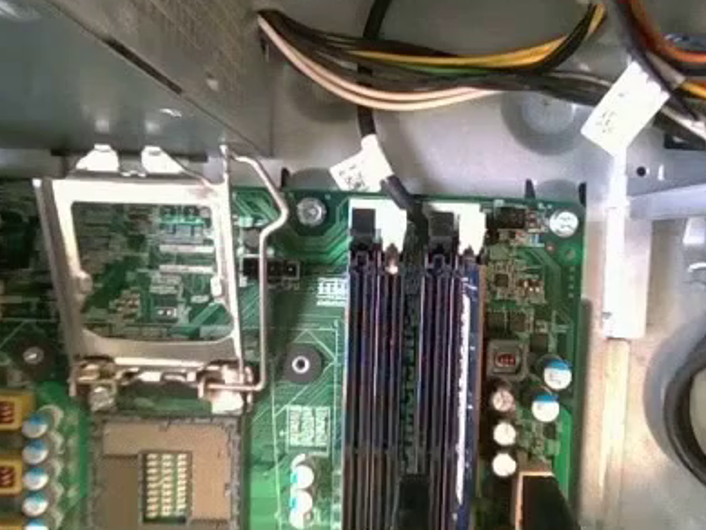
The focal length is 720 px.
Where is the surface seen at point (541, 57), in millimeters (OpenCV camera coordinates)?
(53, -58, 200)

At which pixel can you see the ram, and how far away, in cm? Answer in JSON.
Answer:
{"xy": [456, 460], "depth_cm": 18.8}

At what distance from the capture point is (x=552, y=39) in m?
0.211

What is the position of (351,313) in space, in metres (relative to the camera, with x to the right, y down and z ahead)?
(0.000, 0.013, 0.200)

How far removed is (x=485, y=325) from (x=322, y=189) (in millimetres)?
60

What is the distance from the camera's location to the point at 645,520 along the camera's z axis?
219mm

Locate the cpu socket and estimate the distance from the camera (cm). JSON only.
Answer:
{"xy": [166, 485], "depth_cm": 21.0}

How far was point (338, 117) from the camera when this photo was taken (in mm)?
214

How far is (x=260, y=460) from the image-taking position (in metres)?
0.209

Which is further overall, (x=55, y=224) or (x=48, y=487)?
(x=48, y=487)

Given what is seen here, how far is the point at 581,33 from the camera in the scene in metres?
0.189

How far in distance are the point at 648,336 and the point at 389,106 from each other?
0.107m

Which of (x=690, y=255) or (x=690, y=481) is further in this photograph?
(x=690, y=481)

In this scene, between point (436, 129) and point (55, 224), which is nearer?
point (55, 224)

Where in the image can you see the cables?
(447, 66)

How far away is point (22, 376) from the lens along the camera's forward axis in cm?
21.1

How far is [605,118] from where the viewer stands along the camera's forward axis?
0.179 metres

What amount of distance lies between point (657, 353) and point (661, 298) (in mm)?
17

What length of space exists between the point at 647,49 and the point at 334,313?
107mm

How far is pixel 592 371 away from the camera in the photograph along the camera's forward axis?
214 mm
